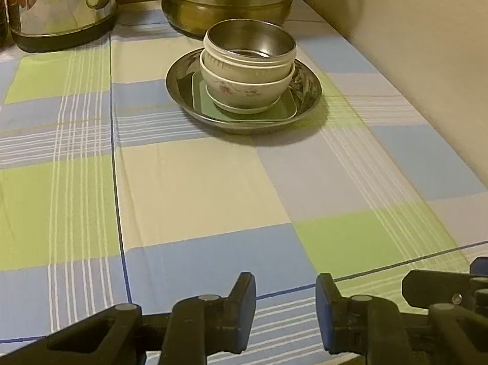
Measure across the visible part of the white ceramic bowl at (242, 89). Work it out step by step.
True span ≈ 10.1 cm
Opposite edges: (203, 78), (281, 93)
Span in the image = √((281 - 203)² + (93 - 78)²) = 79 px
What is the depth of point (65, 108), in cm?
46.3
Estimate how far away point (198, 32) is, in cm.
62.7
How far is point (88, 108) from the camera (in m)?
0.472
